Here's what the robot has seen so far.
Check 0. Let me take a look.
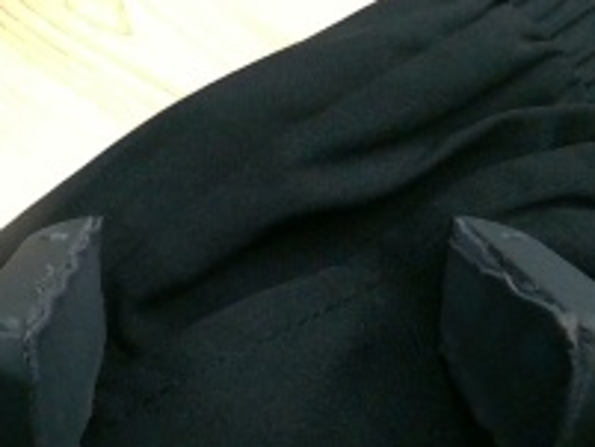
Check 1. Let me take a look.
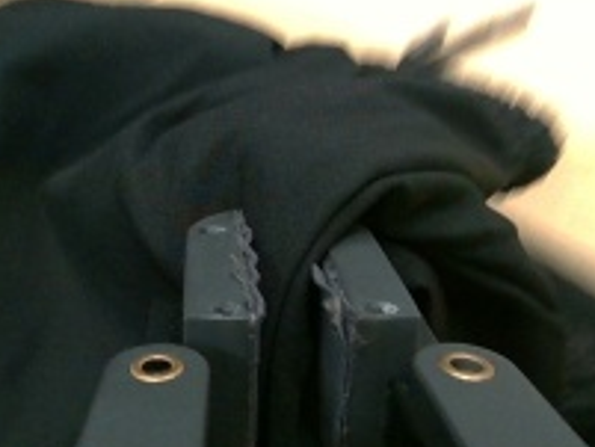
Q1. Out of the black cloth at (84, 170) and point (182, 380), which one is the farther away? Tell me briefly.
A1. The black cloth at (84, 170) is more distant.

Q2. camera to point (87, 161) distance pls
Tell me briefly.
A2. I'd say 149 millimeters.

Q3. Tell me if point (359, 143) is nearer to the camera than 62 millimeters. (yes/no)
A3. no

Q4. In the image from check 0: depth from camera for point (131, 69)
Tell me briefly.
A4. 140 millimeters, roughly.

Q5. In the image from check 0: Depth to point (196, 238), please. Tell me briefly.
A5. About 99 millimeters.

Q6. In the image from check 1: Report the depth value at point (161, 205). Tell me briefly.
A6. Somewhere near 118 millimeters.

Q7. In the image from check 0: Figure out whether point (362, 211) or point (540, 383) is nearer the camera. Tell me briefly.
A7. It looks like point (540, 383) is nearer.

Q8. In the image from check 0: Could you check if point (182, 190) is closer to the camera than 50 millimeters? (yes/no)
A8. no

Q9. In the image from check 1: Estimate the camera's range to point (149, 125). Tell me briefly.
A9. 140 millimeters from the camera.

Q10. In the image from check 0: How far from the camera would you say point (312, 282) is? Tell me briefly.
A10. Estimated at 100 millimeters.

